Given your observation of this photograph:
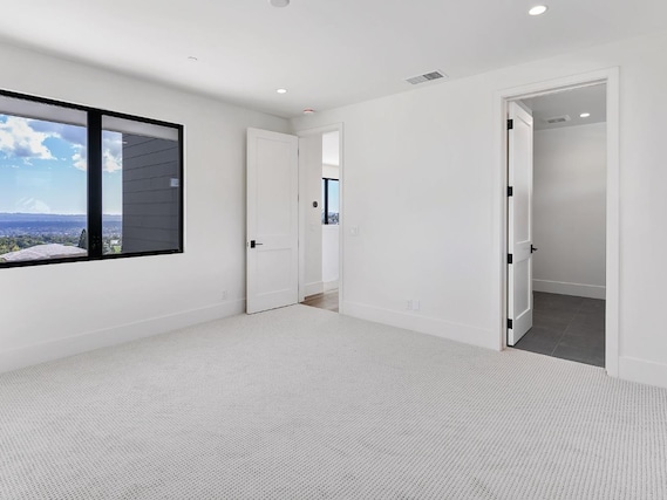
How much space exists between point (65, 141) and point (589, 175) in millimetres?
6871

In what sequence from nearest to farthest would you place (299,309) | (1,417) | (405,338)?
(1,417) < (405,338) < (299,309)

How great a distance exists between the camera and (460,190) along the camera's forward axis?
158 inches

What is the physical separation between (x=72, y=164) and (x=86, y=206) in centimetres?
39

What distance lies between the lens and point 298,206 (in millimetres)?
5677

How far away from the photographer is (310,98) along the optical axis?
15.3 ft

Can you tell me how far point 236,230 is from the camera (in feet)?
16.6

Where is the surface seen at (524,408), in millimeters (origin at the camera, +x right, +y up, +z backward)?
(1257, -1040, -2618)

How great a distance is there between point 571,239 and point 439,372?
14.7 ft

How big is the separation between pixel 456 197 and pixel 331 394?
7.65 ft

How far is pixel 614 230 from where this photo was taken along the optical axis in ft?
10.2

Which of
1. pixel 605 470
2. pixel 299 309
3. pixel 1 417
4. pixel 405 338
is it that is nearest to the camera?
pixel 605 470

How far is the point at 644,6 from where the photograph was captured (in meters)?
2.54

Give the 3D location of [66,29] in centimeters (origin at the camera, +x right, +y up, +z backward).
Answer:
(-196, 162, -295)

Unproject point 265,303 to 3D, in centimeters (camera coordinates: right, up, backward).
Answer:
(-89, -71, -525)

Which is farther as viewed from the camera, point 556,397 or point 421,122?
point 421,122

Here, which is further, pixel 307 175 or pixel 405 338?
pixel 307 175

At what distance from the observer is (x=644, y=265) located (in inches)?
118

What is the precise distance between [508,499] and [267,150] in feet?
14.8

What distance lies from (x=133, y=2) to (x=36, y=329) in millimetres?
2737

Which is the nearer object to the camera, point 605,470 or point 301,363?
point 605,470

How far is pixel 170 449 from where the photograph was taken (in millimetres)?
2164

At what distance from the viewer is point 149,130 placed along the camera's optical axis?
4.24 meters
